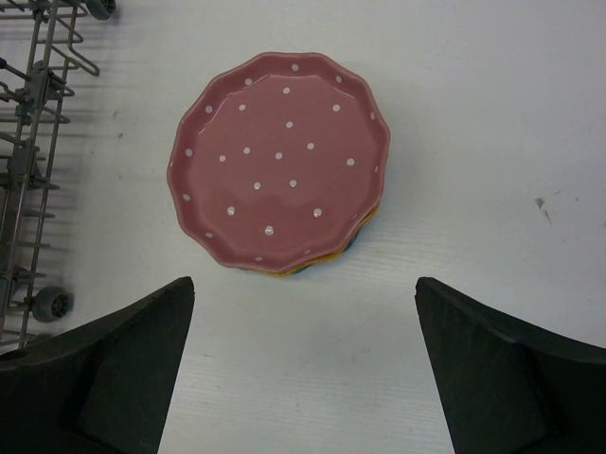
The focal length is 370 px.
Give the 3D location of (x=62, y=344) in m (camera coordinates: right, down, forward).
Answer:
(-0.055, 0.026, 0.083)

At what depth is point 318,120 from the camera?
12.25 inches

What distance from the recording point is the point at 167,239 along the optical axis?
37.5 centimetres

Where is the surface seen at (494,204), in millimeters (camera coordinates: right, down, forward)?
(169, -22, 334)

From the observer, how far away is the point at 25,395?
0.202ft

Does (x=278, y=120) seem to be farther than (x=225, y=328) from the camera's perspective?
No

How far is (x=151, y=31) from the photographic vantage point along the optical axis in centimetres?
41.2

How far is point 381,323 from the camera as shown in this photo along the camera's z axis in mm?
334

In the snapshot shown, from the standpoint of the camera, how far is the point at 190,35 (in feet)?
1.324

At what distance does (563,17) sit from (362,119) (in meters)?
0.229

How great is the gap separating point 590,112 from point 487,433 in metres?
0.356

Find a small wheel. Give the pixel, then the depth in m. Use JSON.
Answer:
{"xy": [47, 304], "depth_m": 0.353}

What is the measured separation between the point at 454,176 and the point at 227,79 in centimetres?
22.4

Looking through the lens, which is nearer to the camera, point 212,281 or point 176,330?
point 176,330

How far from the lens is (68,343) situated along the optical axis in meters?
0.083

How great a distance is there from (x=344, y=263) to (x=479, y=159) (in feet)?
0.517

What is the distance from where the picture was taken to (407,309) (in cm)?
33.3

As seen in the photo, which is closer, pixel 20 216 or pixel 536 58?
pixel 20 216
